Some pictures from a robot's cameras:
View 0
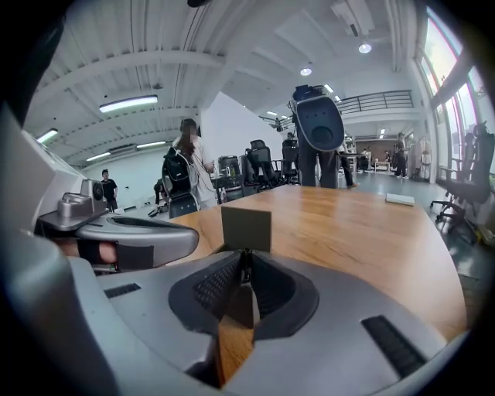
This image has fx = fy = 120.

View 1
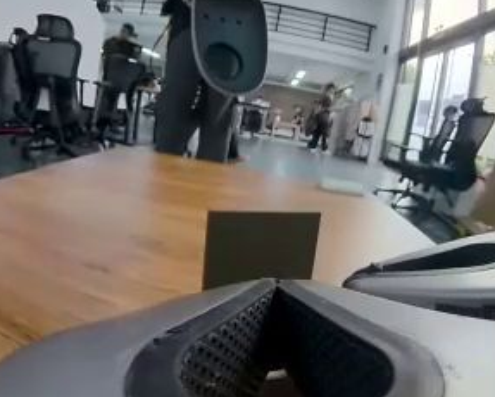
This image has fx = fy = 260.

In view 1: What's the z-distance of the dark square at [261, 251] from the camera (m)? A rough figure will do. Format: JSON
{"result_m": 0.2}
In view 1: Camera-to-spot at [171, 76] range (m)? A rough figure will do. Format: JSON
{"result_m": 1.0}
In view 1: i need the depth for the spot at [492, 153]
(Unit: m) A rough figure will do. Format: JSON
{"result_m": 2.2}
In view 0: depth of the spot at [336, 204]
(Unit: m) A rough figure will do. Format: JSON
{"result_m": 0.5}
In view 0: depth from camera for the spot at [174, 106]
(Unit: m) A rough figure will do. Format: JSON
{"result_m": 2.3}
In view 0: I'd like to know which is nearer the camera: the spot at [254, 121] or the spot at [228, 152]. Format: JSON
{"result": "spot at [228, 152]"}
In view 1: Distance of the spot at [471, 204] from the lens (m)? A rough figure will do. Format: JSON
{"result_m": 2.0}
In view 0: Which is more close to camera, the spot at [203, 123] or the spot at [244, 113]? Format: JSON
{"result": "spot at [203, 123]"}
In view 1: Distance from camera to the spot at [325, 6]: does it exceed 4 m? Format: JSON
{"result": true}
